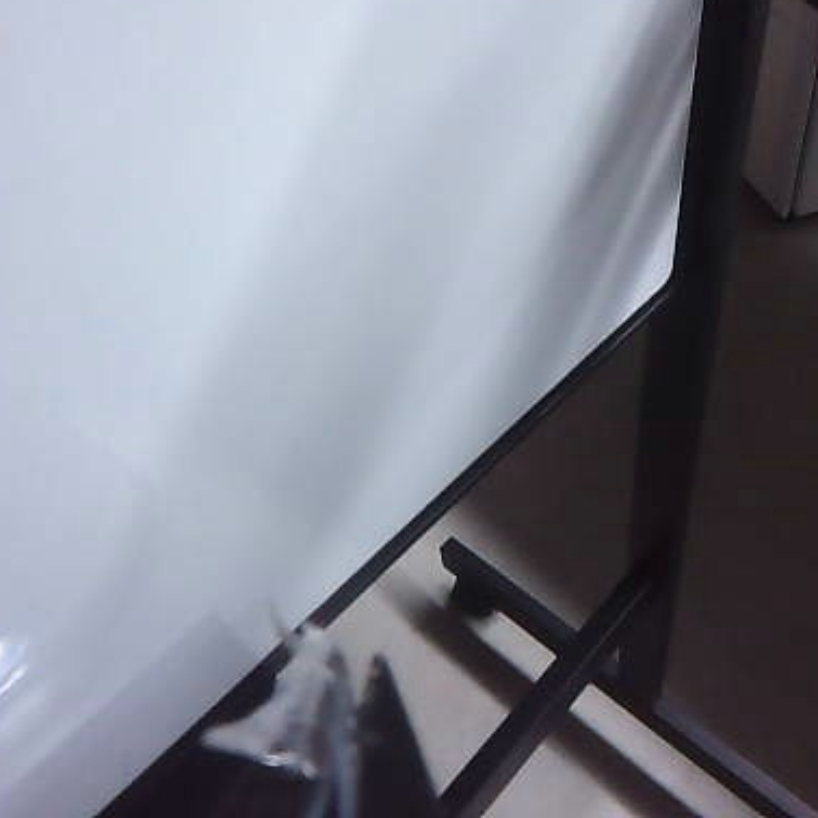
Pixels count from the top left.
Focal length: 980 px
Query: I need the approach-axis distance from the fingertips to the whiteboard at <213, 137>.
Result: The whiteboard at <213, 137> is 8.2 in ahead.
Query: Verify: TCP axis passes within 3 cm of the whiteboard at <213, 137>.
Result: No.
